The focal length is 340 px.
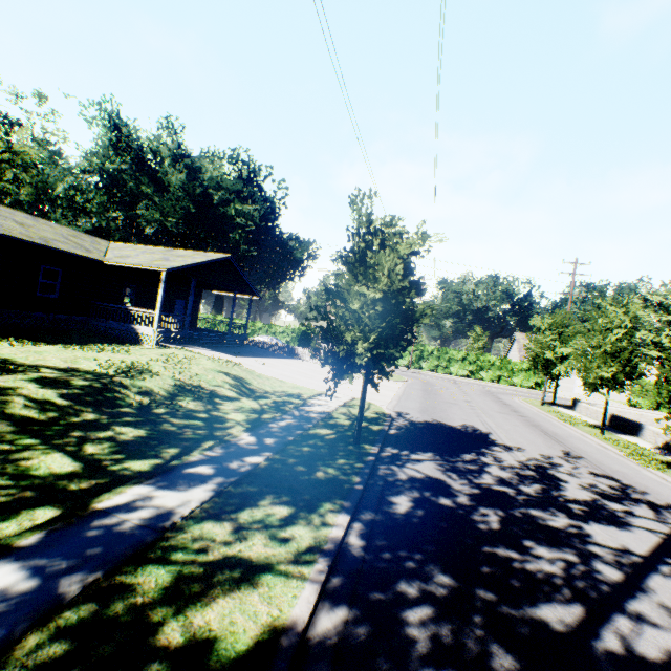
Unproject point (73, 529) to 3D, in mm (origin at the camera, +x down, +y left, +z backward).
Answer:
(2366, 3183, -4082)

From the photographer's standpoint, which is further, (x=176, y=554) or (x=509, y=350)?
(x=509, y=350)

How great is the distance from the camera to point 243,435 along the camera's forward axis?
27.4ft

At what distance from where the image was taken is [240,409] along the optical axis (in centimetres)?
1109

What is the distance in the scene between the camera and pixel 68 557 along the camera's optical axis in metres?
3.65

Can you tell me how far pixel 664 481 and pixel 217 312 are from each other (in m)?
78.5

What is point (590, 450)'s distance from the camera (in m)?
13.3

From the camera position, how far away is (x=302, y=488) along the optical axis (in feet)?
19.9

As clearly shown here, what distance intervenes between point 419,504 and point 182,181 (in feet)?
226

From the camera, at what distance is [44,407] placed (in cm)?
745

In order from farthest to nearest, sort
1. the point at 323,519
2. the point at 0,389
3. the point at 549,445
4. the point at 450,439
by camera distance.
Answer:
1. the point at 549,445
2. the point at 450,439
3. the point at 0,389
4. the point at 323,519

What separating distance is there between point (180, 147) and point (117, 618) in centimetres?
8379

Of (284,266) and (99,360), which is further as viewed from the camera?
(284,266)

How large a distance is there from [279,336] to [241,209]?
102ft

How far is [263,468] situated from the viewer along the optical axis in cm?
665

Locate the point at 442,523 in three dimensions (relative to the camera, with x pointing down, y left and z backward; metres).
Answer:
(3.26, -1.86, -5.82)

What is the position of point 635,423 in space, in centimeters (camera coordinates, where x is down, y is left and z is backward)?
(467, -1602, -1789)

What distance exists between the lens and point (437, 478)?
7828 mm

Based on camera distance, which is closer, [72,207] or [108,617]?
[108,617]

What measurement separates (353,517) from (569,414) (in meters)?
22.4

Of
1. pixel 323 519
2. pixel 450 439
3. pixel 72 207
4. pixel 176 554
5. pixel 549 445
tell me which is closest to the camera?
pixel 176 554

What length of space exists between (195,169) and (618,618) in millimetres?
78679

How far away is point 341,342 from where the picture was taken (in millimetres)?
8602
